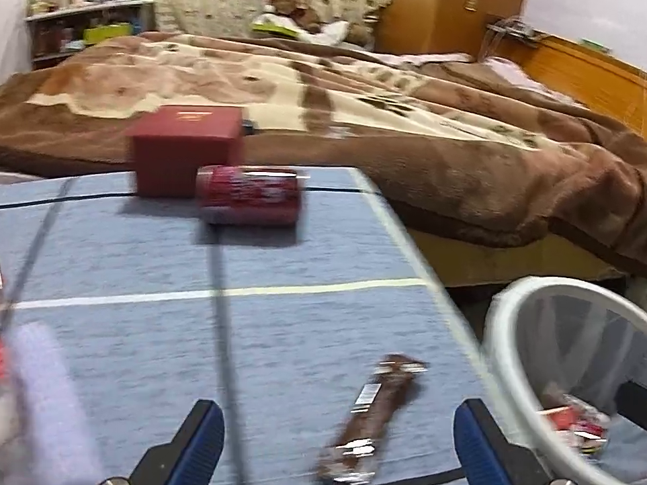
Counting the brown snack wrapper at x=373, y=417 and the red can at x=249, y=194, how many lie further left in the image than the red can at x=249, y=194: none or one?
None

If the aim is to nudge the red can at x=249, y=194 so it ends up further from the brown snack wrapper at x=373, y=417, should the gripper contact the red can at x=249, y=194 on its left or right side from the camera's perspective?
Right

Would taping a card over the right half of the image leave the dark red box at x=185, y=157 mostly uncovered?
Yes

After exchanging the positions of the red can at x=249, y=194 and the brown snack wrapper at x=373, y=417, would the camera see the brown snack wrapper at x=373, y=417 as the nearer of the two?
No

